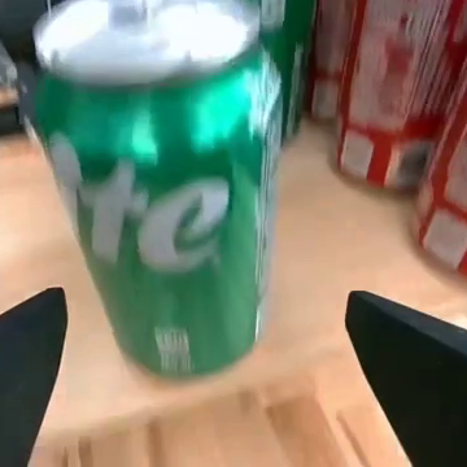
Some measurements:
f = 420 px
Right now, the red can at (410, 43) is 142 millimeters from the gripper tips.
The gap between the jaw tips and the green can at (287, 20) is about 161 millimeters.
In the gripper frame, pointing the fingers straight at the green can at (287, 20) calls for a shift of 43 millimeters to the right and 81 millimeters up.
